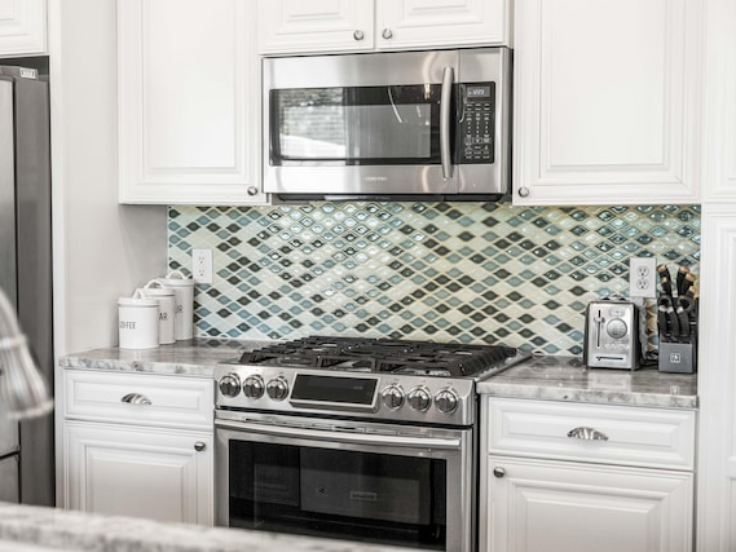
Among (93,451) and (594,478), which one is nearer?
(594,478)

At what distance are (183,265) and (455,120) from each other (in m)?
1.33

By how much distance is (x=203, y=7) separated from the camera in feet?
11.4

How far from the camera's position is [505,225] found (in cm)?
351

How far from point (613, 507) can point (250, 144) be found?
1626mm

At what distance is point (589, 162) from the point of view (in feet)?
10.0

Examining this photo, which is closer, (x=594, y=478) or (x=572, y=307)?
(x=594, y=478)

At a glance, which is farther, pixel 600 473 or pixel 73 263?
pixel 73 263

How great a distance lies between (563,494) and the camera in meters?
2.86

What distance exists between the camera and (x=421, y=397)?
9.49 ft

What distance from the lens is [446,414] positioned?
2877 mm

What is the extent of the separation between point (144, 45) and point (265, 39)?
0.47 metres

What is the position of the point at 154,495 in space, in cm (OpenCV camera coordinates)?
(-68, 70, 332)

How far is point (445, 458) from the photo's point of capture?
2.89 m

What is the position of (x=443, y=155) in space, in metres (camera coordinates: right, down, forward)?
(0.23, -0.37, 3.16)

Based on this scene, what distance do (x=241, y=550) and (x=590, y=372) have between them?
1.95 meters

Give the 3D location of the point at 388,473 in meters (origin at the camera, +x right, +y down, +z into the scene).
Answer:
(0.06, 0.56, 2.97)

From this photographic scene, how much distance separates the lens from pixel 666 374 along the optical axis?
309cm

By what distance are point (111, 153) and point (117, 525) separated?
2.36 meters

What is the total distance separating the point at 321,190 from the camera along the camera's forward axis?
3327 mm

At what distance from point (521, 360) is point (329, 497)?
0.77m
